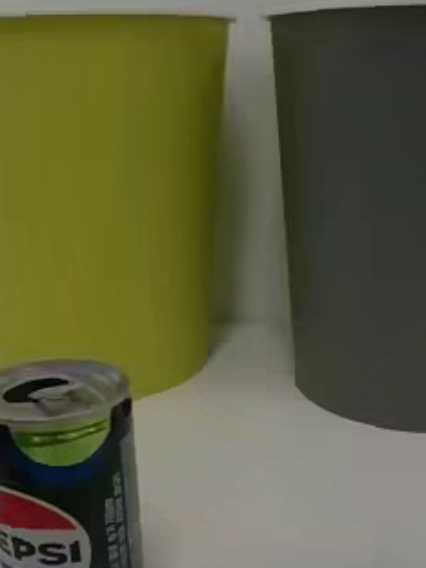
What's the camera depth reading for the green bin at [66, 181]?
0.416m
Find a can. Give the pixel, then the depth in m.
[60, 516], 0.222m
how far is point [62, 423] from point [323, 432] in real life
0.236m
